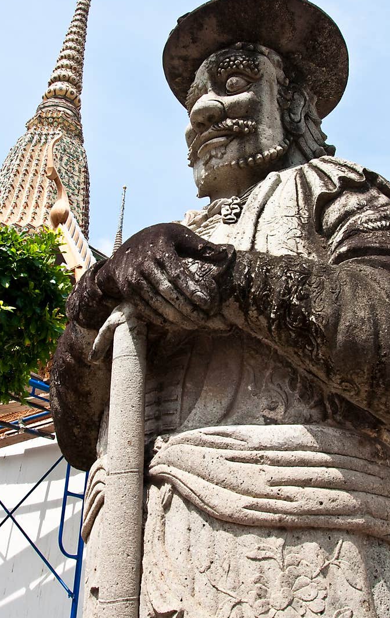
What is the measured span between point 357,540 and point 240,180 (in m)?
1.68

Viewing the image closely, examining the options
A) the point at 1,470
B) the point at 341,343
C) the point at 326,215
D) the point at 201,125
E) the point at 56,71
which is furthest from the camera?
the point at 56,71

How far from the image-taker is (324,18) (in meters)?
3.18

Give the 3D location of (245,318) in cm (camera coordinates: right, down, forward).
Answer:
(16, 3, 201)

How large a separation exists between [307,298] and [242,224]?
2.43ft

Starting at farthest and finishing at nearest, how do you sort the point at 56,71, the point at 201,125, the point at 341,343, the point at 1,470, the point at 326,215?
the point at 56,71 → the point at 1,470 → the point at 201,125 → the point at 326,215 → the point at 341,343

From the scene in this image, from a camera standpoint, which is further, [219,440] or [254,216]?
[254,216]

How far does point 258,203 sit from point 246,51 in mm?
919

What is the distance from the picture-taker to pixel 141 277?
206 centimetres

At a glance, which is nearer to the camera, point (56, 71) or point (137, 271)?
point (137, 271)

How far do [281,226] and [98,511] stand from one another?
121cm

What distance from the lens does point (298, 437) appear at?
193 centimetres

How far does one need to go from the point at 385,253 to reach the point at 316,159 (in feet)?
2.48

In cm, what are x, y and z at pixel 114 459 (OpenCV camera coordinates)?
(-25, 46, 202)

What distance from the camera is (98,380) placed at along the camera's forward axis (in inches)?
96.2

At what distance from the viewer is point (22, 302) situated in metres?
5.41

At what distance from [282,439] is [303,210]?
3.15 ft

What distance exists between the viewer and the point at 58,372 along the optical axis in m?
2.54

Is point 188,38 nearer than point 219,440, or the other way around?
point 219,440

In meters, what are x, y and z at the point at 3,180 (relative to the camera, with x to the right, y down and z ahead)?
(-5.00, -3.36, 16.89)

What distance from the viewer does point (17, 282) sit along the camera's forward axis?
544 cm

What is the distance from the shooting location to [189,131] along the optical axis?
307 centimetres

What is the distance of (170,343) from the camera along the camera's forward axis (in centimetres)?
230
